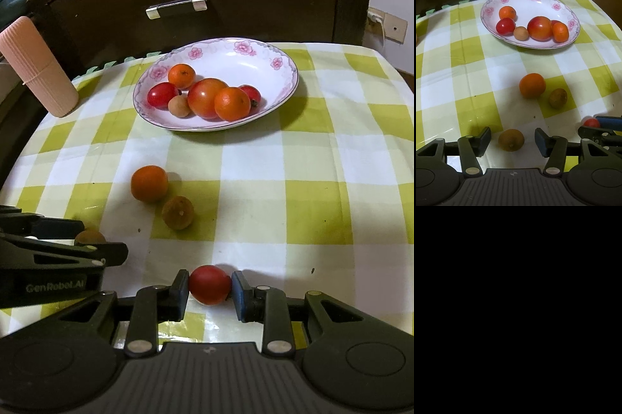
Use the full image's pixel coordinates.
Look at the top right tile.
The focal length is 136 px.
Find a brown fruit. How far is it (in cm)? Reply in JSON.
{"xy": [511, 139], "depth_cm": 15.2}
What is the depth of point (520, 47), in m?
0.220
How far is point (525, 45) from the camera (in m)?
0.180
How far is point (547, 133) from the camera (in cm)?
17.5
